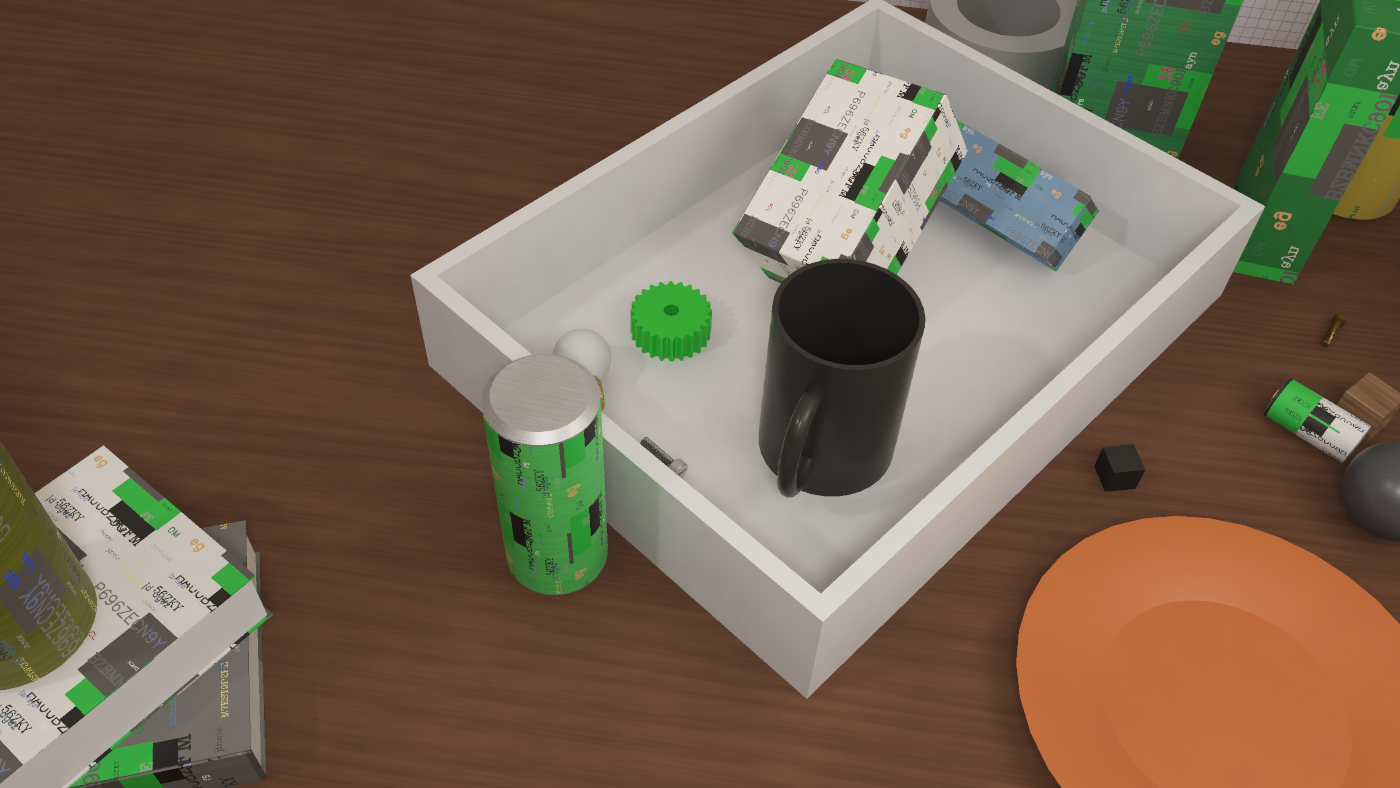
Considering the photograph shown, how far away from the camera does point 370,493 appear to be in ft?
2.236

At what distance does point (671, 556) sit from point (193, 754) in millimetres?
238

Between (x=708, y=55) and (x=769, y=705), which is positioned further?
(x=708, y=55)

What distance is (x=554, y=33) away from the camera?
0.961m

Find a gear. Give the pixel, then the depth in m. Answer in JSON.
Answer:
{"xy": [671, 321], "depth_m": 0.741}

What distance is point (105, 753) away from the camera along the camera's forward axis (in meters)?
0.550

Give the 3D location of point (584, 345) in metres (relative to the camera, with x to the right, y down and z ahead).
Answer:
(-0.065, -0.027, 0.707)

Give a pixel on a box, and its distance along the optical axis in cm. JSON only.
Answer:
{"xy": [854, 175], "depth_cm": 71.6}

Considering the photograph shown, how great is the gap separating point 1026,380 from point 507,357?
0.310m

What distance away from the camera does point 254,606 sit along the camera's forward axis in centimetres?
58.5

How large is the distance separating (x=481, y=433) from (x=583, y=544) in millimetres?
128

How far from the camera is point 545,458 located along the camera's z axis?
551 millimetres

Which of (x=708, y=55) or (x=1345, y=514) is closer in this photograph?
(x=1345, y=514)

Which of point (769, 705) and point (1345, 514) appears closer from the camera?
point (769, 705)

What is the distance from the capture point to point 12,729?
1.705 ft

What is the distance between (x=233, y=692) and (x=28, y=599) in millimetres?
106

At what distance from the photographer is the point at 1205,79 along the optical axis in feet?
2.679

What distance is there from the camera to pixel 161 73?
914mm

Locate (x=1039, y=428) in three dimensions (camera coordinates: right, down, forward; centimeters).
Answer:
(17.5, 1.8, 64.5)
